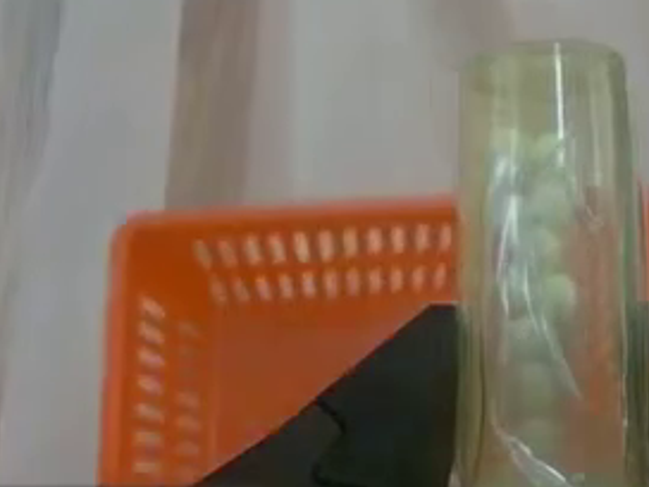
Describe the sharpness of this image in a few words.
Blurry and soft overall.
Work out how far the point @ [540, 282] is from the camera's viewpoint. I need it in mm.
99
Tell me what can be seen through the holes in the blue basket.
The basket is orange, not blue, and the pale surface shows through its holes.
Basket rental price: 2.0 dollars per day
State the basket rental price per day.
The basket rental price is 2.0 dollars per day.
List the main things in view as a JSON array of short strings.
["plastic basket", "clear cylindrical container with pale round items inside", "black gripper part", "pale striped surface"]
